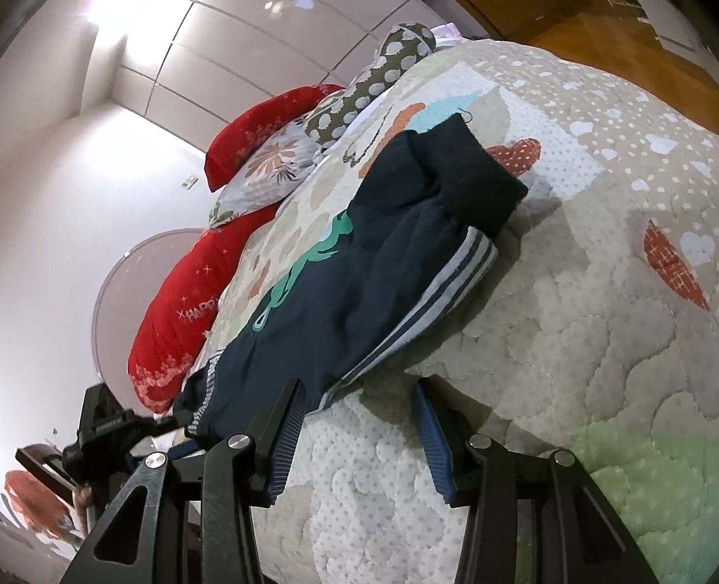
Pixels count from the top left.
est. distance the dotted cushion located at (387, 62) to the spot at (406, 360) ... 0.655 m
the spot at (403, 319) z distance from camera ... 0.100 m
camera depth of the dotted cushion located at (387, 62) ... 0.497 m
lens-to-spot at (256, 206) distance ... 0.840 m
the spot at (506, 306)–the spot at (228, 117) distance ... 2.637 m
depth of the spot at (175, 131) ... 2.010 m
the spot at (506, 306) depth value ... 0.101 m
